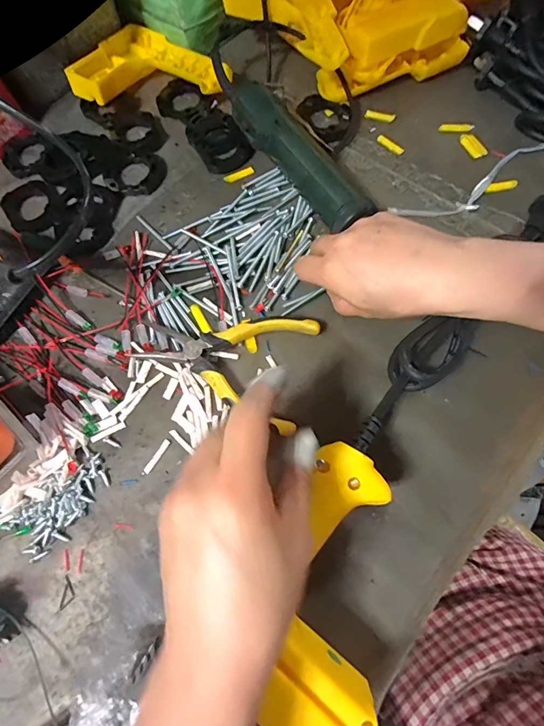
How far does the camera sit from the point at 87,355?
332 millimetres

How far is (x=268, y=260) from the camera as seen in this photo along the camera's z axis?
0.355 meters

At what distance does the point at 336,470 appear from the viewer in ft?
0.777

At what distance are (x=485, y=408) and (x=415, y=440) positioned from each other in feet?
0.208

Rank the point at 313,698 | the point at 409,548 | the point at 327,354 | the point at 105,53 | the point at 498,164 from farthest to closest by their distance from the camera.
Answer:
1. the point at 105,53
2. the point at 498,164
3. the point at 327,354
4. the point at 409,548
5. the point at 313,698

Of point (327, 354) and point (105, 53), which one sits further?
point (105, 53)

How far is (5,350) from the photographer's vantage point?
337 mm

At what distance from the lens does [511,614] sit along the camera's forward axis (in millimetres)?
308

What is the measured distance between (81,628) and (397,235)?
34.0 centimetres

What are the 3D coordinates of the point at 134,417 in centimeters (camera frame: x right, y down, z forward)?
(-11.1, 4.4, 31.2)

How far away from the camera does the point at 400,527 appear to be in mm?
273

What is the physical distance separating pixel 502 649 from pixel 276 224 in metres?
0.388

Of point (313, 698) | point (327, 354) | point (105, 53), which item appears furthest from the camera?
point (105, 53)

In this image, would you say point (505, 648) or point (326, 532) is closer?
point (326, 532)

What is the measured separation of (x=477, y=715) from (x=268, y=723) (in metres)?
0.157

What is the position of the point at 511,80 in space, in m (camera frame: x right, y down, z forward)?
(0.240, -0.282, 0.397)

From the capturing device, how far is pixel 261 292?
34.2 cm

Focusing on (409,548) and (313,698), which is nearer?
(313,698)

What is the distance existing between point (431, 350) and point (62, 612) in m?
0.332

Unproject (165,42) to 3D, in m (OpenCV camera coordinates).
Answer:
(-0.122, -0.367, 0.452)

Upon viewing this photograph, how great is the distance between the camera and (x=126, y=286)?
1.164ft

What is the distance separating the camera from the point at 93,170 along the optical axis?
0.407 metres

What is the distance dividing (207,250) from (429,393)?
0.231 m
